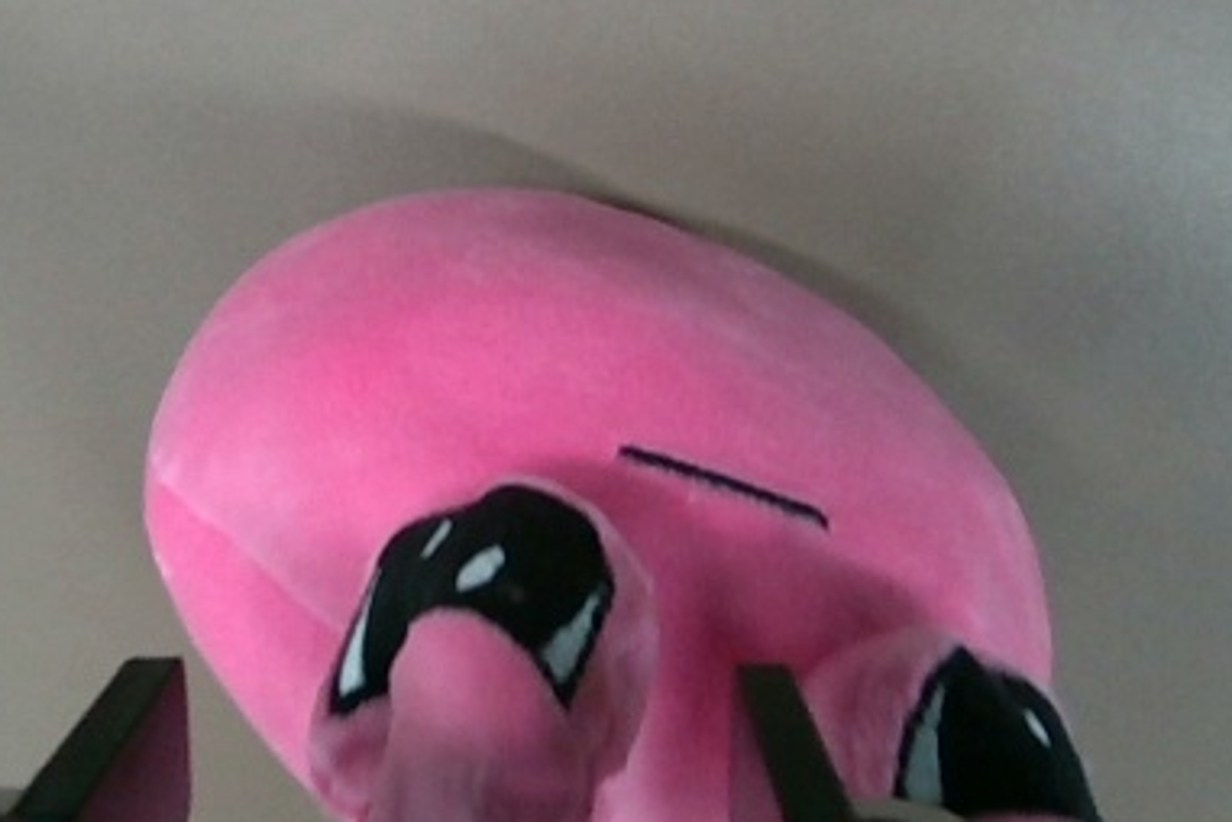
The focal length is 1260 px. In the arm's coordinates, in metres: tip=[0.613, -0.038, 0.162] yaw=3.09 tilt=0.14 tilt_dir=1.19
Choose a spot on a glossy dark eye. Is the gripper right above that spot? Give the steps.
Glossy dark eye: at (483, 593)
Spot straight below the gripper: (455, 759)
Error right in the picture: about 0.005 m
Error up in the picture: about 0.027 m
Picture right, in the arm's axes = (cos(yaw), sin(yaw)) = (cos(3.09), sin(3.09)) = (-0.999, 0.052)
Picture up, in the arm's axes = (-sin(yaw), cos(yaw)) = (-0.052, -0.999)
Move = error right * picture right + error up * picture up = 0.005 * (-0.999, 0.052) + 0.027 * (-0.052, -0.999) = (-0.006, -0.027) m
Goal = tip + move = (0.613, -0.038) + (-0.006, -0.027) = (0.607, -0.065) m
Length of the move = sqrt((-0.006)^2 + (-0.027)^2) = 0.028 m
Lined up (within 0.02 m)? 0.028 >= 0.02, so no
